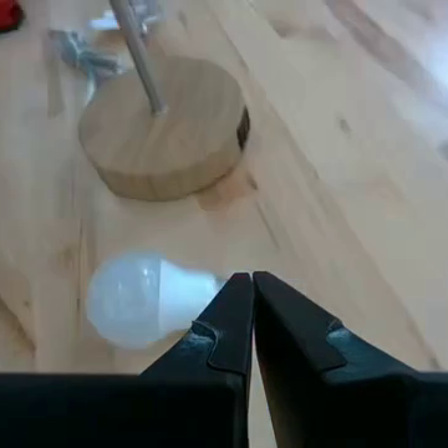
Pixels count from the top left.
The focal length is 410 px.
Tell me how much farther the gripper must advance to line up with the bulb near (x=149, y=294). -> 10.5 cm
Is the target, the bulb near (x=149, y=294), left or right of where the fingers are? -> left
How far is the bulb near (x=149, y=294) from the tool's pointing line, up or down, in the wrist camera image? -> down by 6.5 cm
